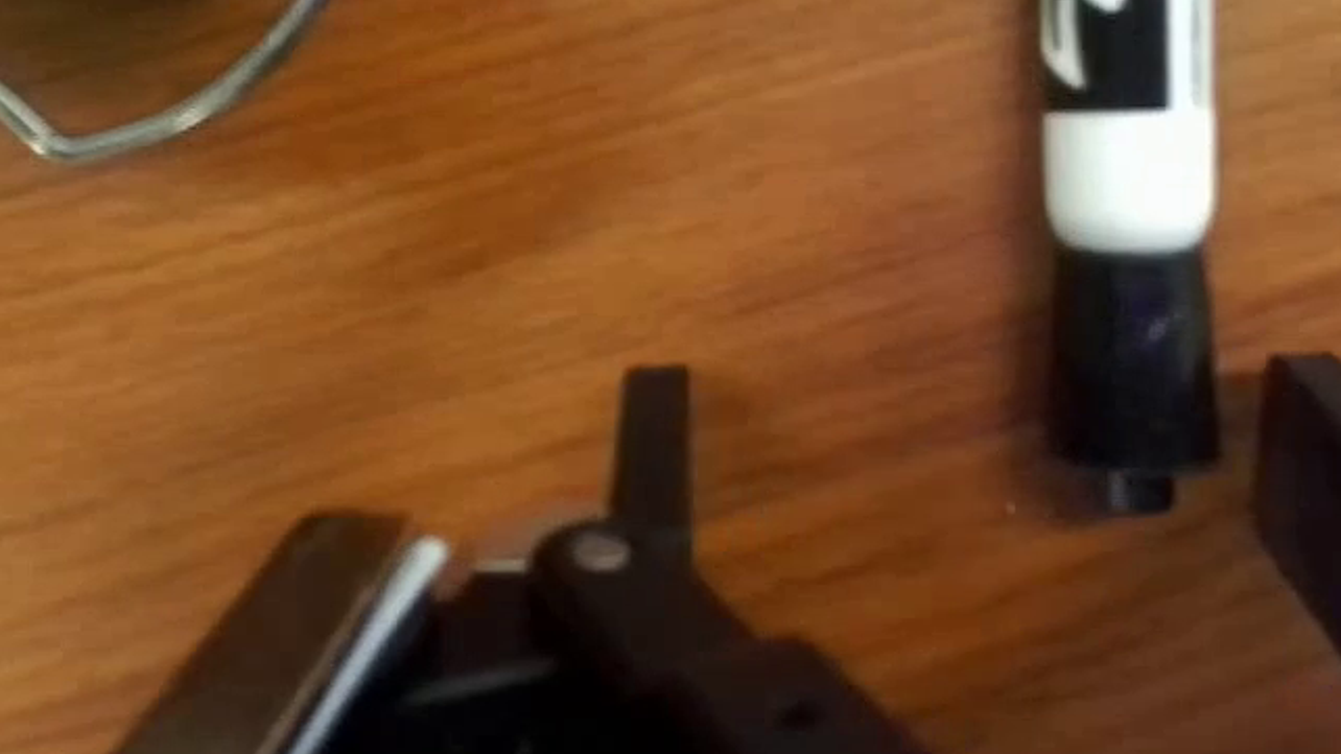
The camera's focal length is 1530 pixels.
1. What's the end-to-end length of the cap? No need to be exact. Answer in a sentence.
Taking its longest dimension, the cap measures about 31 millimetres.
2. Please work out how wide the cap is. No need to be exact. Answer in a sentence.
The width of the cap is 18 millimetres.
